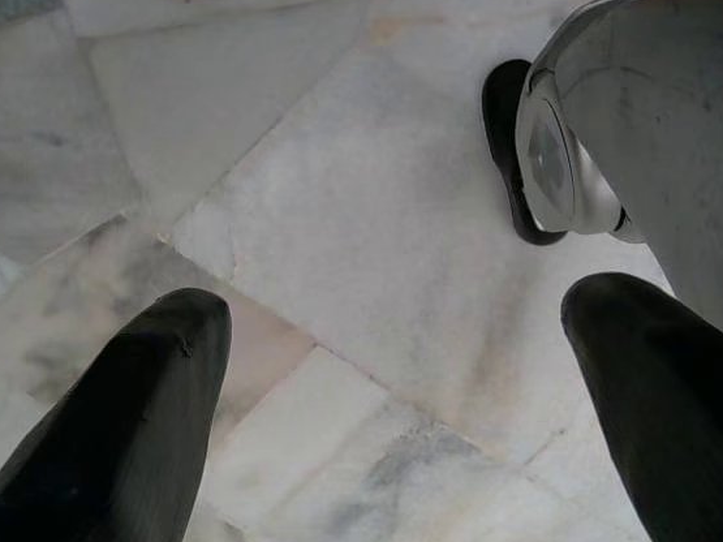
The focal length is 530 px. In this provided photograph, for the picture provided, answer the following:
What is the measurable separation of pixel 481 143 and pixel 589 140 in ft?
1.299

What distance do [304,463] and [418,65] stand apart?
0.499 metres

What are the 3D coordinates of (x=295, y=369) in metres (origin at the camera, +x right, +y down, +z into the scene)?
(-0.082, 0.121, 0.654)

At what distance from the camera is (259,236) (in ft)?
2.042

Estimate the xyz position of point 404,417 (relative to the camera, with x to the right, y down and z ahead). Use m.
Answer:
(0.053, 0.180, 0.651)

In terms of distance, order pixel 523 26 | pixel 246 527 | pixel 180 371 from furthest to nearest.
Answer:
pixel 246 527 → pixel 523 26 → pixel 180 371

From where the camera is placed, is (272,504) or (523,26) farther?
(272,504)

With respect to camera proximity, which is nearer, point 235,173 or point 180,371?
point 180,371

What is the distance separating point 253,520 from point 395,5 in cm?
66.0

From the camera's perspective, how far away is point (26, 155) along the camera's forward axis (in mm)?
631

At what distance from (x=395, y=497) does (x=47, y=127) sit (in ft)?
2.027

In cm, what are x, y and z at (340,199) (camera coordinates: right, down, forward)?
(-2.3, -8.0, 60.2)

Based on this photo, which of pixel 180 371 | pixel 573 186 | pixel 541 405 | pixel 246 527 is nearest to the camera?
pixel 180 371

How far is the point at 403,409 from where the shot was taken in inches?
25.53

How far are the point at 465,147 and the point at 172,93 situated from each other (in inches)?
13.09

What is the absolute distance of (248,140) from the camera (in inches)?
23.57

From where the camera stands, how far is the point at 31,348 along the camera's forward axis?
2.271 ft

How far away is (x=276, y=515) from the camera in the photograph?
27.86 inches

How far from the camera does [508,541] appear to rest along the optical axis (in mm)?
673

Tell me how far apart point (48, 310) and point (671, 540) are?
74.8 centimetres

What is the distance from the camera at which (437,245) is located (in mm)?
601

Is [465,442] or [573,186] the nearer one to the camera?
[573,186]

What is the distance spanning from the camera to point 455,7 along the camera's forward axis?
54.5cm
